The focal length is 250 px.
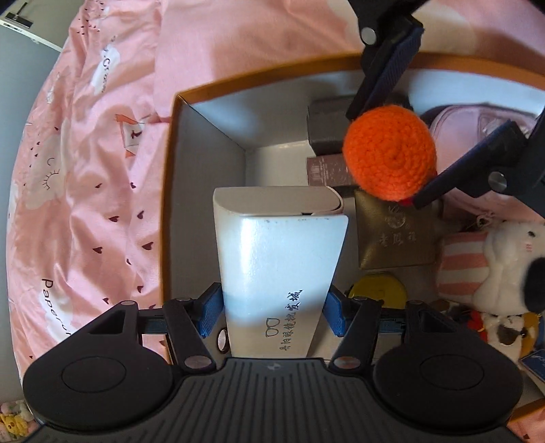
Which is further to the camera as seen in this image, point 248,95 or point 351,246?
point 351,246

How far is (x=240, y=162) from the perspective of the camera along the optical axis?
234mm

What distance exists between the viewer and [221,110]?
0.165 metres

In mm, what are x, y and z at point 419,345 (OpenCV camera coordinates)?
(44, 35, 61)

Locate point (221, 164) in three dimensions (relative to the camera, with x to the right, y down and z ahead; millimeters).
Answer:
(-43, -53, 201)

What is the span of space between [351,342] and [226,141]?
18.8 centimetres

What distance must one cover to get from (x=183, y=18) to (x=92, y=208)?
265 mm

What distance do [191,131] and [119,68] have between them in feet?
1.247

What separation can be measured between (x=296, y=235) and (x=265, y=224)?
1.3cm

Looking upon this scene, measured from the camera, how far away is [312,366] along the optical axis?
0.197 feet

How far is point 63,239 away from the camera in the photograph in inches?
12.28

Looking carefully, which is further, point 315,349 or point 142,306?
point 142,306

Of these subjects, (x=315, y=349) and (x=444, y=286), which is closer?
(x=444, y=286)

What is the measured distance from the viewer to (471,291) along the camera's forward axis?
5.14 inches

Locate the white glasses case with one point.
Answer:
(279, 262)

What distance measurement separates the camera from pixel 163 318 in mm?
87

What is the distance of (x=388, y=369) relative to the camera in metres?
0.054

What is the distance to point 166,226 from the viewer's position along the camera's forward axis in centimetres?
13.9
